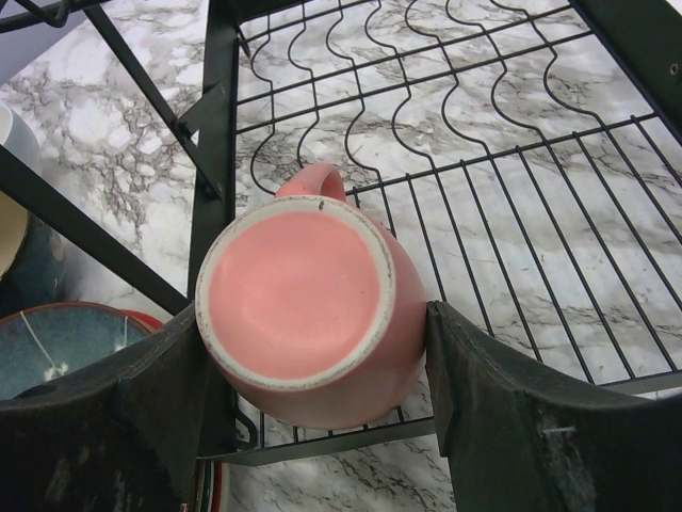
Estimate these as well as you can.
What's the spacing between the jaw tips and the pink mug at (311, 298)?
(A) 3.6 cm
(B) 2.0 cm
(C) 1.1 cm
(A) 3.6 cm

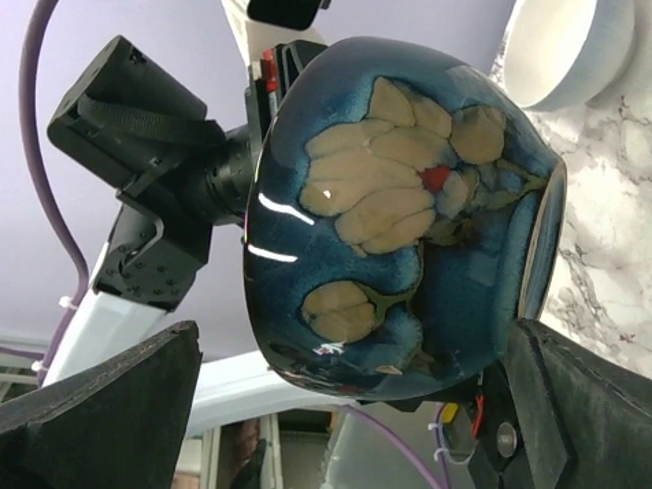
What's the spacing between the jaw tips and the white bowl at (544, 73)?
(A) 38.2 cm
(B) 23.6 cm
(A) 38.2 cm

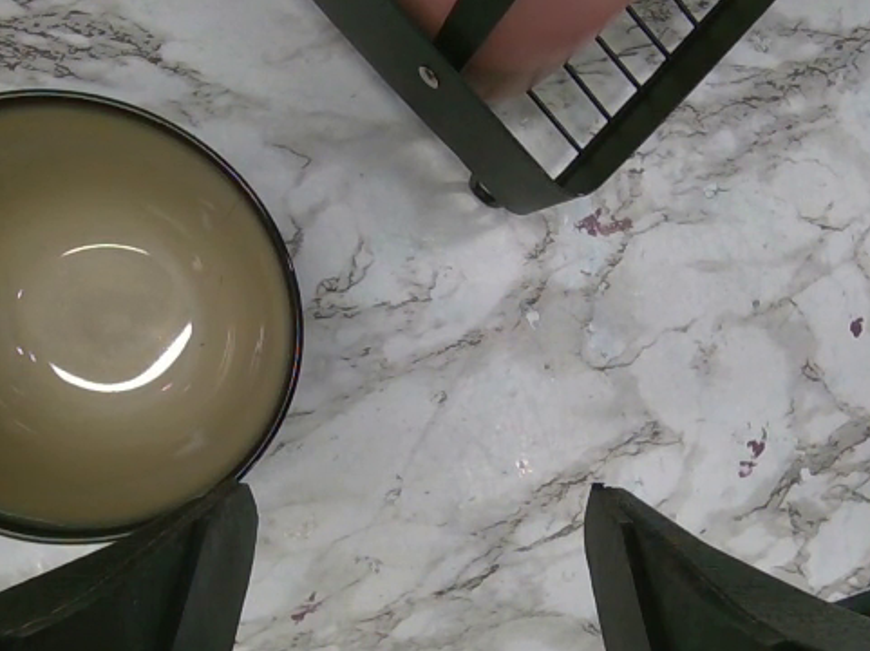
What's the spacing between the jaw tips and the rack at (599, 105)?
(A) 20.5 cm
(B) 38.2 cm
(A) 20.5 cm

